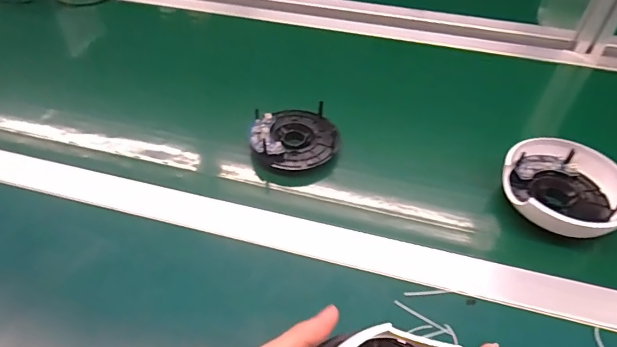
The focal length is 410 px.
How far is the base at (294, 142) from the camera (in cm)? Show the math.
Endpoints: (249, 138), (339, 138)
Physical size ≈ 10.6 cm
Apparent size = 339 − 249 = 90 px
Distance = focal length × physical size ÷ apparent size = 410 × 10.6 ÷ 90 = 48.3 cm
